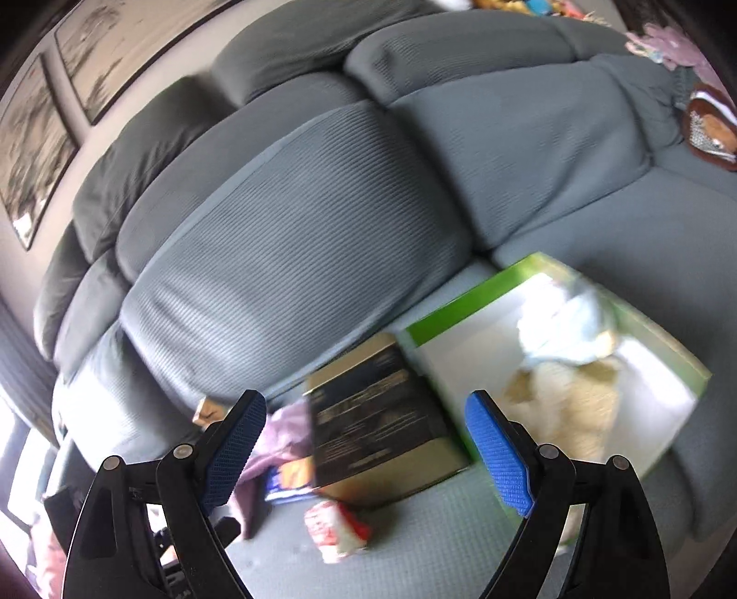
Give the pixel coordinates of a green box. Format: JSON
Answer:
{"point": [460, 318]}
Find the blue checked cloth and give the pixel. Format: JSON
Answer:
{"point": null}
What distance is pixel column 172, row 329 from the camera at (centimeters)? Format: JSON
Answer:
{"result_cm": 43.2}
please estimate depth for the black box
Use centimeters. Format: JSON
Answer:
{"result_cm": 21.7}
